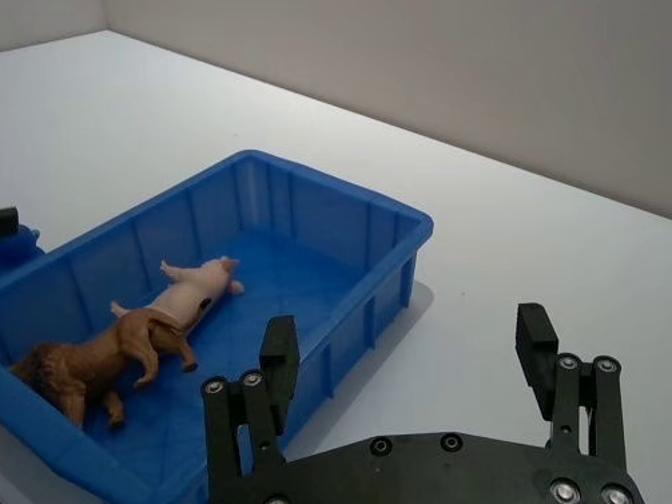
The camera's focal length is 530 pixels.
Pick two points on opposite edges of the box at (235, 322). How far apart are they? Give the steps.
Real span ≈ 25.2 cm
Edge pixels: (15, 437), (431, 221)
Span in pixels = √((431 - 15)² + (437 - 221)²) = 469 px
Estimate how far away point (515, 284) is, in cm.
42.6
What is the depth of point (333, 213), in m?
0.41
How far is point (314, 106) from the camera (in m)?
0.68
